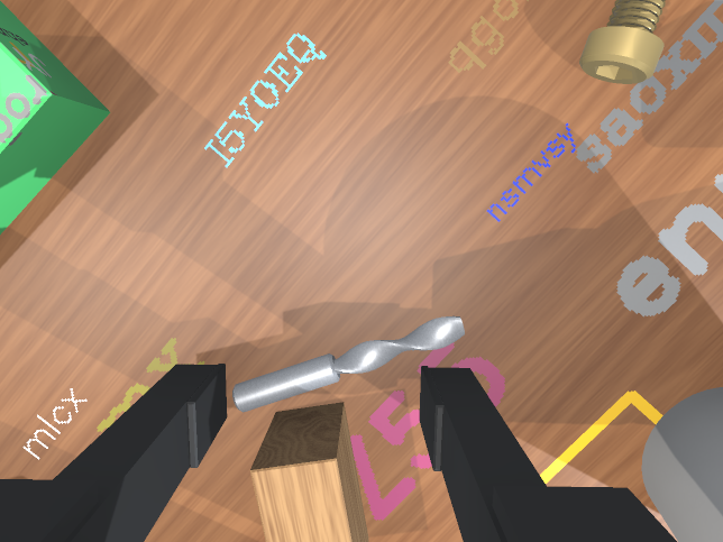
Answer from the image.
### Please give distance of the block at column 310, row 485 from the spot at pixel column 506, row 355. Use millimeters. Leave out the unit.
72

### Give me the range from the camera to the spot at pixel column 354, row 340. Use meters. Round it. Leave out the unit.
0.15

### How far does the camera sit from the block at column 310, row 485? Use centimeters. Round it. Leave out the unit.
12

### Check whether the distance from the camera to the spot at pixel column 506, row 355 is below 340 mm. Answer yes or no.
yes

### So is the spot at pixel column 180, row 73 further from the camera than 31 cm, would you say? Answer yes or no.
no

